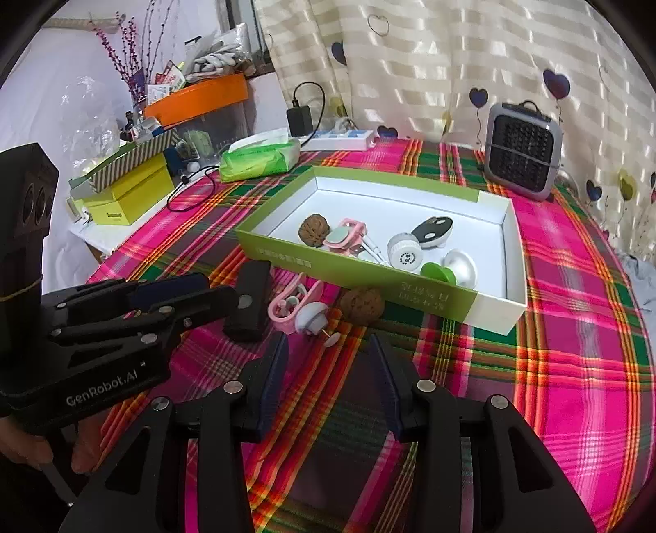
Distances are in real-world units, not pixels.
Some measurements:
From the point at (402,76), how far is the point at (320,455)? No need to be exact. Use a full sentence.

distance from the point at (402,76) to the point at (320,455) is roughly 58 cm

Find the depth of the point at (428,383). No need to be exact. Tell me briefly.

The depth of the point at (428,383) is 8 cm.

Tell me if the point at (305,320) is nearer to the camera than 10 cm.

No.

